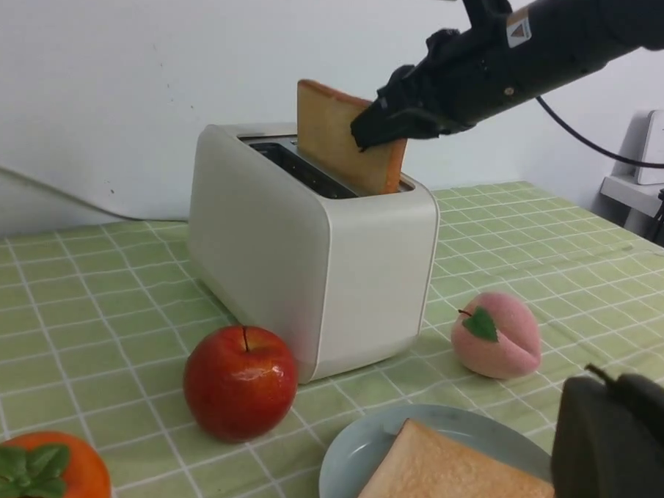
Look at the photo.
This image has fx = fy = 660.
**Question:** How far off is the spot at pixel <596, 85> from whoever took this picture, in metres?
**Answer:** Looks like 1.085 metres.

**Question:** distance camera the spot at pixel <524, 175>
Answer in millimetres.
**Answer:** The depth is 1119 millimetres.

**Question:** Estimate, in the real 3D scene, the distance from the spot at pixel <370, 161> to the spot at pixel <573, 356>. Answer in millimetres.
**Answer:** Just about 306 millimetres.

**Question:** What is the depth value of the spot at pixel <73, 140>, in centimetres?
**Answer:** Roughly 66.7 centimetres from the viewpoint.

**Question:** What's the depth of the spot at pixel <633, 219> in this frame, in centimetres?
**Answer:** 125.9 centimetres.

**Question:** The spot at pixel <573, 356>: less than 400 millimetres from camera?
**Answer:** Nope

